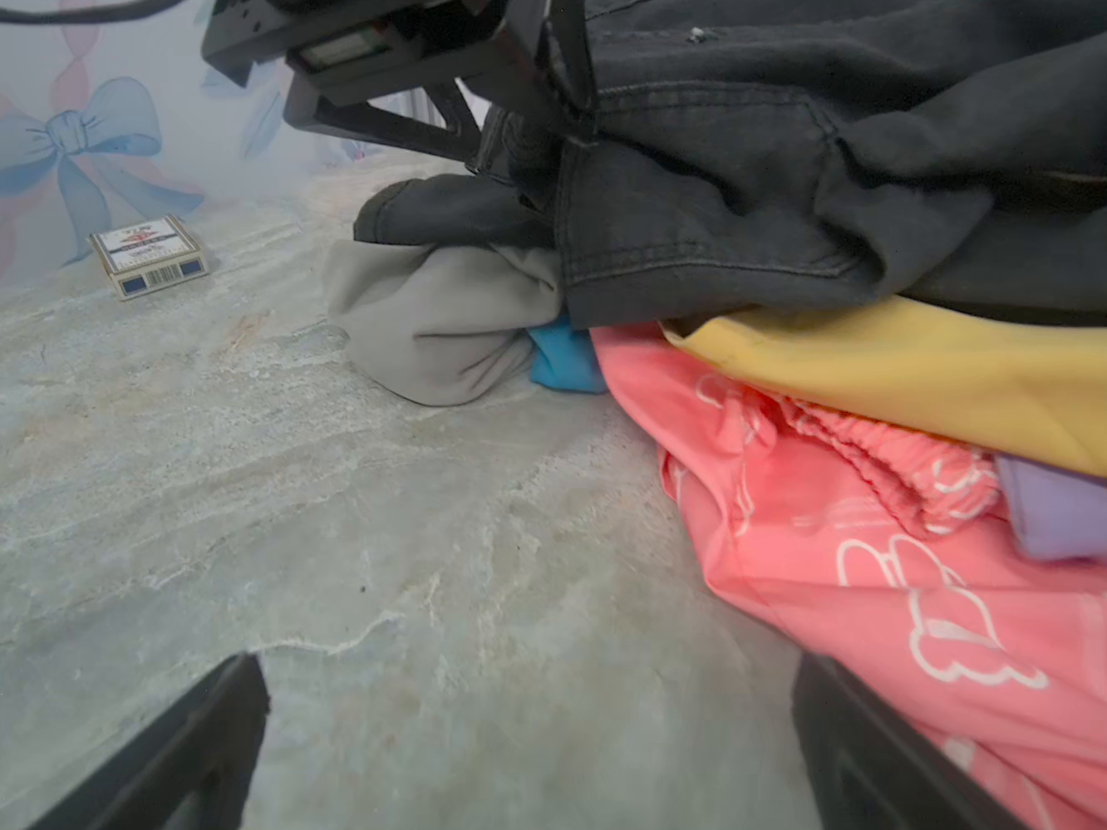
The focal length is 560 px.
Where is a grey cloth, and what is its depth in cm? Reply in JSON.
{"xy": [435, 311], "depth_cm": 27.9}
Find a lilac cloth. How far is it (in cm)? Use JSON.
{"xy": [1073, 515], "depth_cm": 17.1}
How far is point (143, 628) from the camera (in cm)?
20.2
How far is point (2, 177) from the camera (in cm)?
43.1
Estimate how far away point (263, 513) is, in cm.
24.1
